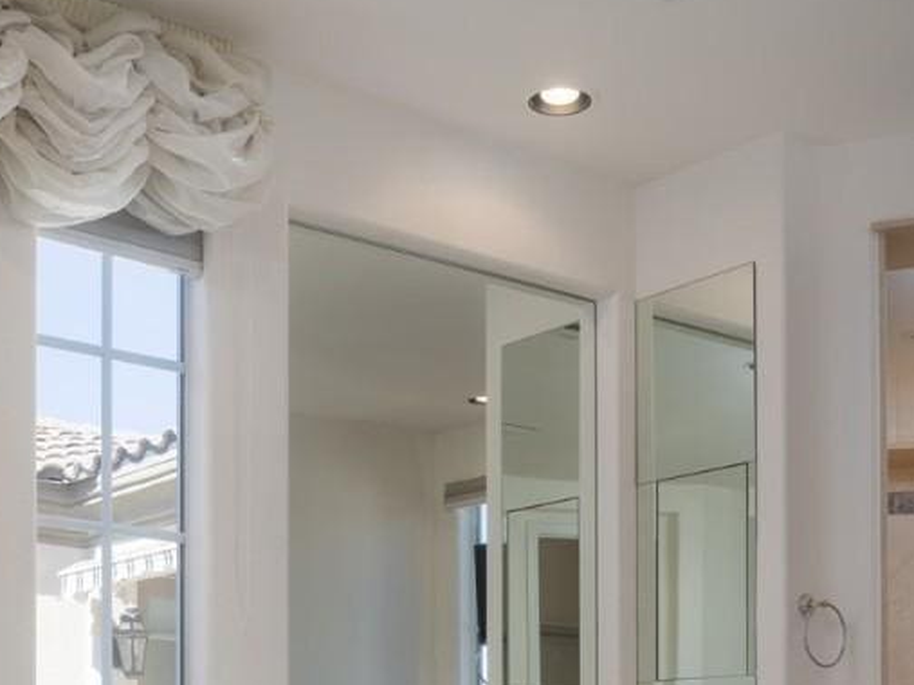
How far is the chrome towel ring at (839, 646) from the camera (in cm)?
417.2
